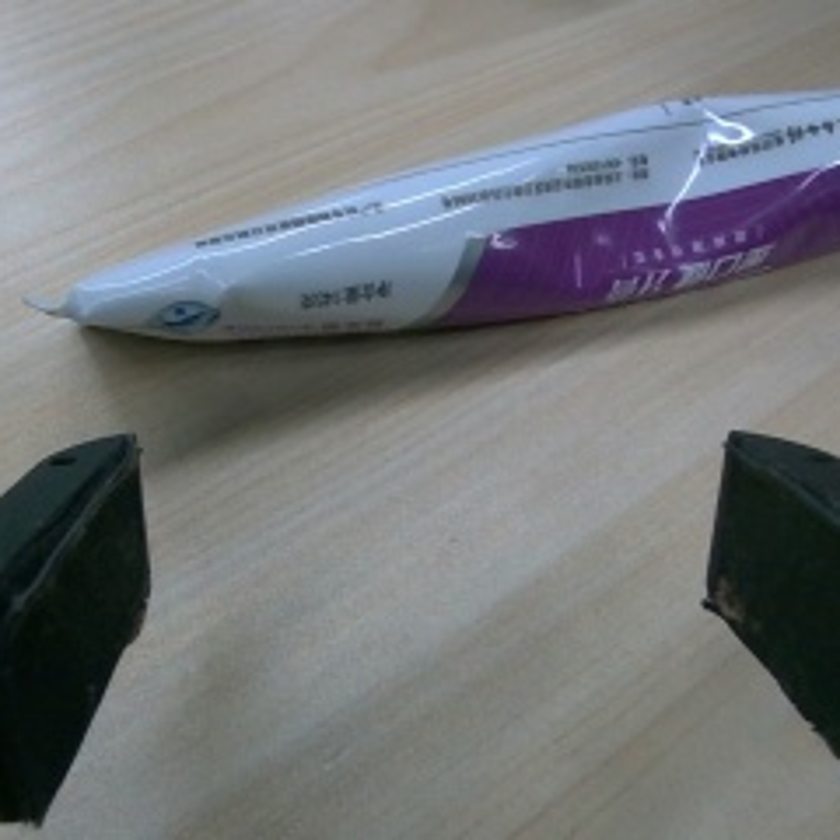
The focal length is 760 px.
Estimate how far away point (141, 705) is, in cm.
11.8
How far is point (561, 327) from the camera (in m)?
0.159
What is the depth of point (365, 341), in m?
0.156
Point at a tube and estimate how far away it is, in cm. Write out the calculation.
Position in the image: (684, 194)
Edges: (513, 145), (552, 312)
Apparent span = sqrt((552 - 513)^2 + (312 - 145)^2) = 171 px
Physical span: about 3.3 cm
Distance = focal length * physical span / apparent span = 760 * 3.3 / 171 = 14.7 cm
